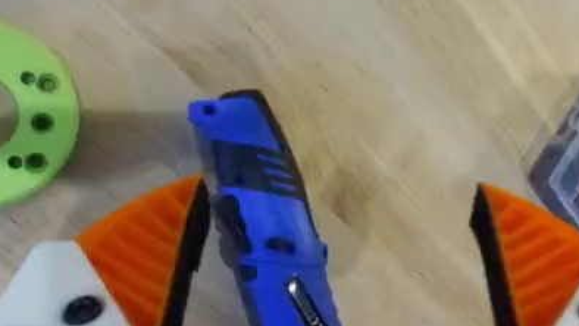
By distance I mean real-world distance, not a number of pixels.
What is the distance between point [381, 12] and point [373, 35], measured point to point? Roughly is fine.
The distance from point [381, 12] to point [373, 35] is 0.02 metres.

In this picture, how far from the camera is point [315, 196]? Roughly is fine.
The camera sees point [315, 196] at a depth of 0.36 metres.

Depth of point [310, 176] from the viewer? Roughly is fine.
Measured from the camera, point [310, 176] is 0.35 metres away.

